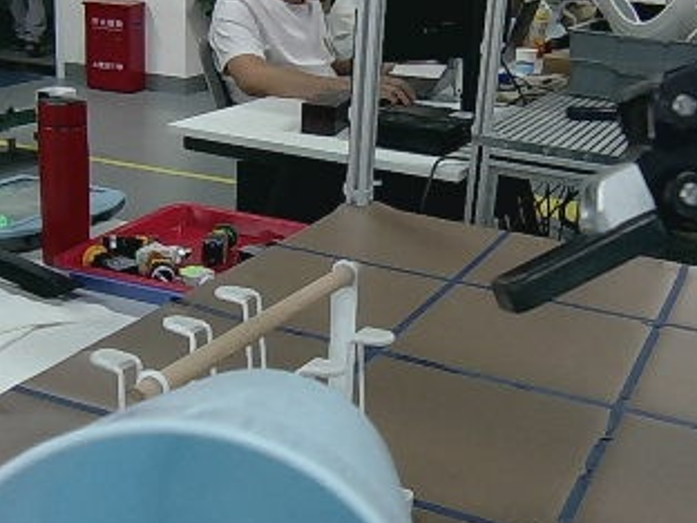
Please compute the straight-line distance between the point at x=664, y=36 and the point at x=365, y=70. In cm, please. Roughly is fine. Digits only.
133
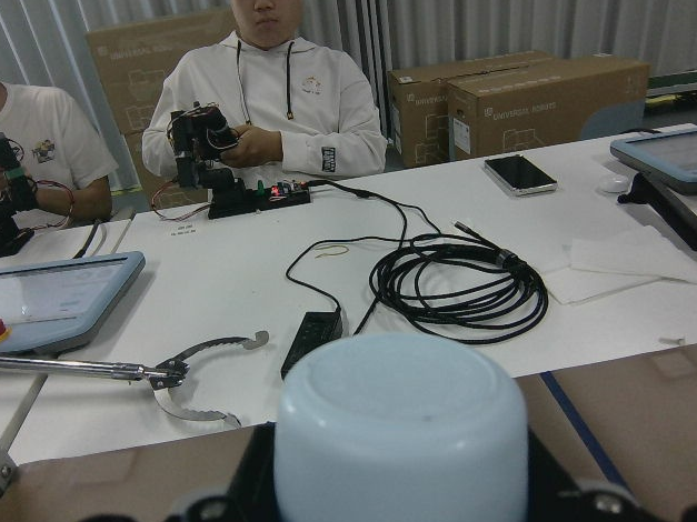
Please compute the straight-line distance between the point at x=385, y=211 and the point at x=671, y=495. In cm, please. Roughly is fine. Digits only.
65
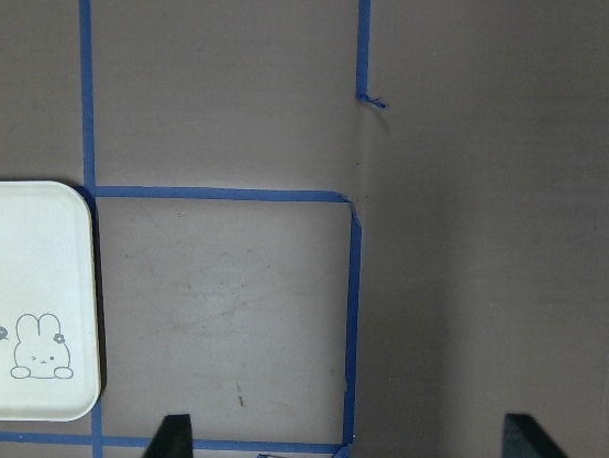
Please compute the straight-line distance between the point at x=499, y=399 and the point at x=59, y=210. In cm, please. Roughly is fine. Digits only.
44
